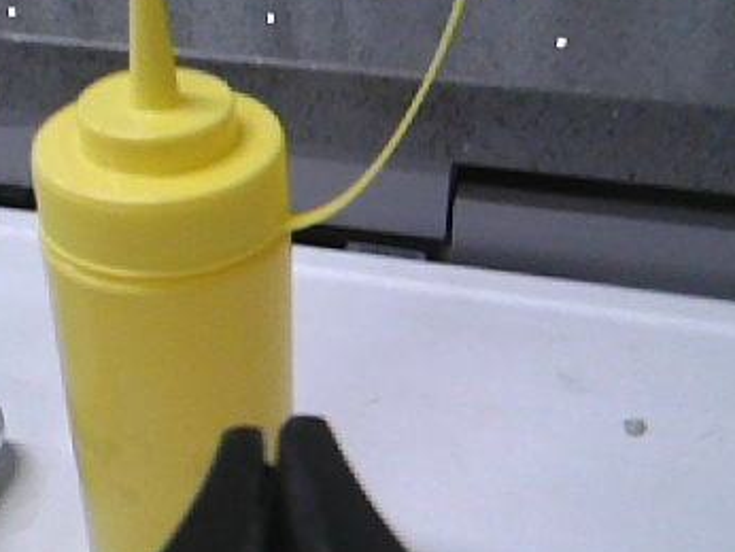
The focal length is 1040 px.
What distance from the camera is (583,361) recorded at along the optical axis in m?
0.44

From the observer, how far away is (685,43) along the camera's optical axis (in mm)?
481

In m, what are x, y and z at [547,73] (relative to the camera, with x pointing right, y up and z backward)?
(0.076, 0.087, -0.451)

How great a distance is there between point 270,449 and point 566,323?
0.26m

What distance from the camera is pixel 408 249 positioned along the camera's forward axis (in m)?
0.52

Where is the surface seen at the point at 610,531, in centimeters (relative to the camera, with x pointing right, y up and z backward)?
(8.1, -8.6, -37.0)

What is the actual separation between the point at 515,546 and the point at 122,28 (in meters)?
0.29

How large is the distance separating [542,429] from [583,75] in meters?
0.15

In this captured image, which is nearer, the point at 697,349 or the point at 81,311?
the point at 81,311

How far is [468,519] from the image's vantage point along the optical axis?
372 millimetres

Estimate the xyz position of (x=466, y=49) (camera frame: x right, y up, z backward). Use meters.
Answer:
(0.044, 0.102, -0.472)

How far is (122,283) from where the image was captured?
0.22m

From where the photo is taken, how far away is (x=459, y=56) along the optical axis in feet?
1.52

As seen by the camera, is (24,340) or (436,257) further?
(436,257)

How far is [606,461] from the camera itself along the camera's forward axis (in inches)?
15.64

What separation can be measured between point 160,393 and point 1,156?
0.34m

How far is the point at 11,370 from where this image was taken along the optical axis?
42.5 cm

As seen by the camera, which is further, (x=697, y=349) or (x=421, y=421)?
(x=697, y=349)

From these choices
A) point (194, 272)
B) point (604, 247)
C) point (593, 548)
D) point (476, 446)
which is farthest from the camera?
point (604, 247)

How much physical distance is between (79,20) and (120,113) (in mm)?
291

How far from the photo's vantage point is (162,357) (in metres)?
0.23

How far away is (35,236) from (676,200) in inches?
12.01

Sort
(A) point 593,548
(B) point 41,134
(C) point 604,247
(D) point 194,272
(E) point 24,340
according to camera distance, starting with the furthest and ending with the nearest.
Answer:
1. (C) point 604,247
2. (E) point 24,340
3. (A) point 593,548
4. (B) point 41,134
5. (D) point 194,272
